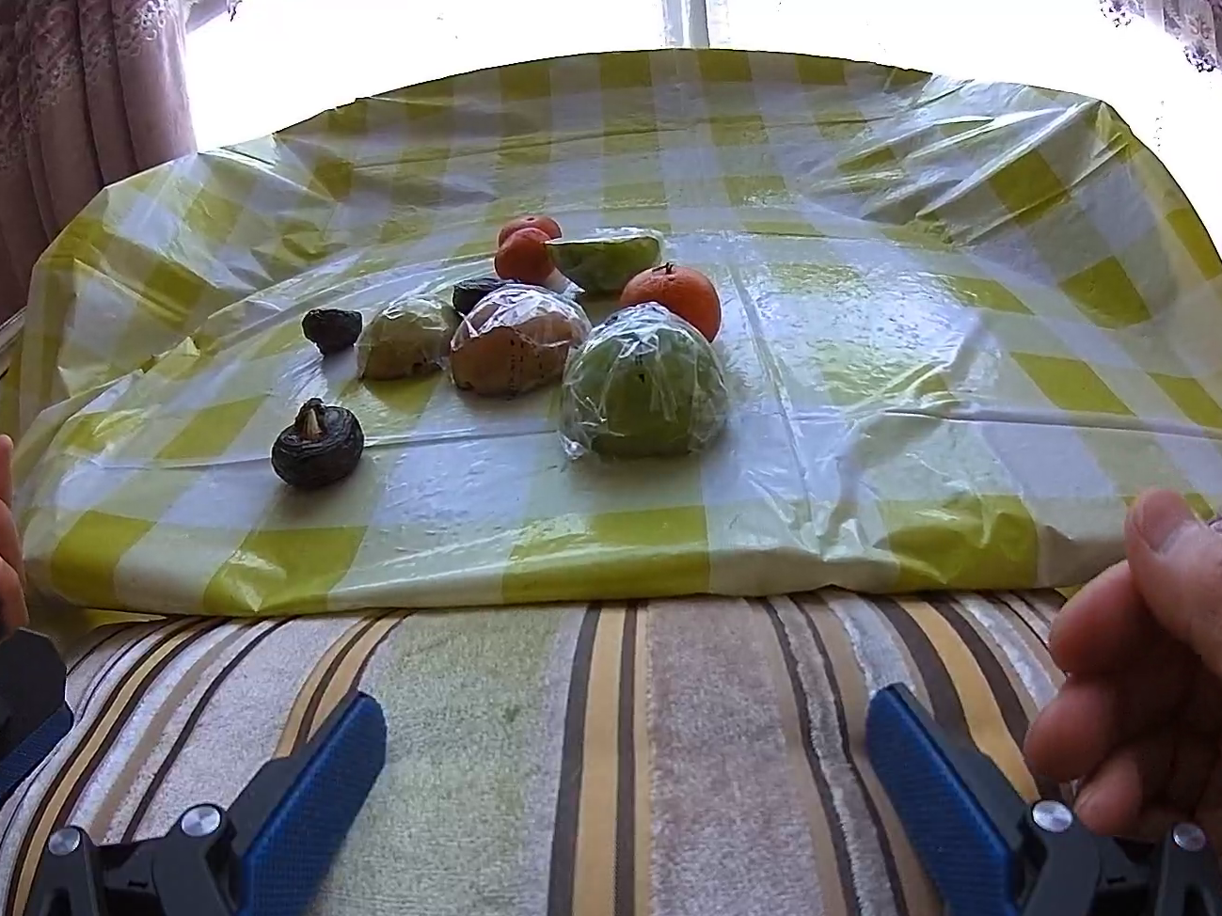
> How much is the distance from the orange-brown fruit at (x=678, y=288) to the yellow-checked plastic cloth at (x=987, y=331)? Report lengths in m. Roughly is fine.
0.18 m
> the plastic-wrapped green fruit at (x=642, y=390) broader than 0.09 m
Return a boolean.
False
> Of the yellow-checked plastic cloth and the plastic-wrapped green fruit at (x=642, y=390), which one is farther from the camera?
The yellow-checked plastic cloth
